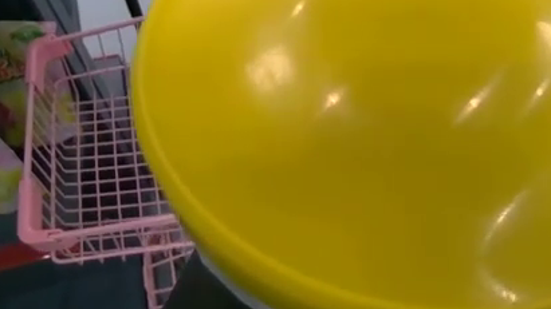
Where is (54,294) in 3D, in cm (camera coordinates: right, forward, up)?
(-50.0, 104.7, -32.0)

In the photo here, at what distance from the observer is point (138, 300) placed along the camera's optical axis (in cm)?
104.0

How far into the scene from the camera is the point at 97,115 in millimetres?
779

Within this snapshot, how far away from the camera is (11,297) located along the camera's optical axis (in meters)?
1.043

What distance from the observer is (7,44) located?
682mm

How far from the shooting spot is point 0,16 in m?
0.700

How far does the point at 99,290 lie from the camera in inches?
41.31

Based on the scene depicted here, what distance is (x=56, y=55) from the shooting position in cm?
64.2

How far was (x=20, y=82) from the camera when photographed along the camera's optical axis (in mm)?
706

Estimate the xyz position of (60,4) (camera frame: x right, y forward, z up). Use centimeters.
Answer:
(-35.2, 75.9, 24.7)

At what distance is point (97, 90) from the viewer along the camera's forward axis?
0.759 m
